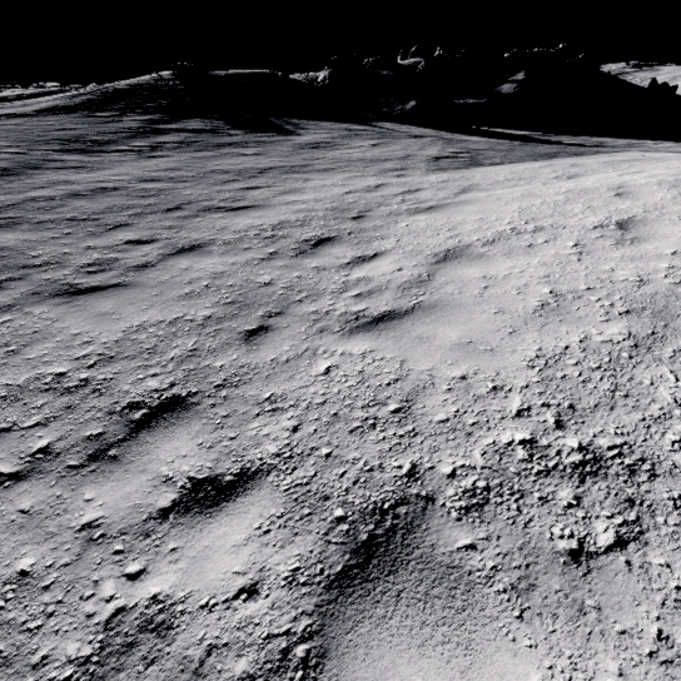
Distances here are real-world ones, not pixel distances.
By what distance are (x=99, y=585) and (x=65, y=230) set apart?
7.29m

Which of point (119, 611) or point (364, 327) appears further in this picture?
point (364, 327)

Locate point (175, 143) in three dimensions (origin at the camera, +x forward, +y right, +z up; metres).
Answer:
(15.55, -6.31, 7.52)

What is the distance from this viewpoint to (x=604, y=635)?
1.67 metres

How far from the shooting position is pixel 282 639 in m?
1.83

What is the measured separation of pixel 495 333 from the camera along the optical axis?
12.0 feet

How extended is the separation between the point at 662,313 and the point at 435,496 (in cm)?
275

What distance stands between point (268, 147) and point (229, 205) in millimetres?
7802

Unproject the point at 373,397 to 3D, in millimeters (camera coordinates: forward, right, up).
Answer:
(3193, 264, -460)

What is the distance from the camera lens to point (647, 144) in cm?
2004

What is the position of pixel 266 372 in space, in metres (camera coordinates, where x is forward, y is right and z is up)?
(3.73, -0.70, -0.30)

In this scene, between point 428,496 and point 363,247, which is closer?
point 428,496

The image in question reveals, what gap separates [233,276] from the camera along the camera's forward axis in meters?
5.59

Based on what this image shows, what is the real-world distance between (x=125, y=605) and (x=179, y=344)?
2.57 m

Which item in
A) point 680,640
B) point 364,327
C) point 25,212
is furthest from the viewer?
point 25,212

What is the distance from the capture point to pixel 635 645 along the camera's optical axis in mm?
1627

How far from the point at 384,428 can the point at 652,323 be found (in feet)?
8.17

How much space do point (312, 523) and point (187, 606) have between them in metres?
0.76

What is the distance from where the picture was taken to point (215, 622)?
1.94 metres

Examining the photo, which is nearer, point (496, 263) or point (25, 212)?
point (496, 263)

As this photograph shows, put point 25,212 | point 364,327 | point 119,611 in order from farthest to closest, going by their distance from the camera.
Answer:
1. point 25,212
2. point 364,327
3. point 119,611

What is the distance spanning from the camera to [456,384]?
316 centimetres

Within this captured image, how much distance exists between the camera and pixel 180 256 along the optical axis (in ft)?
20.9
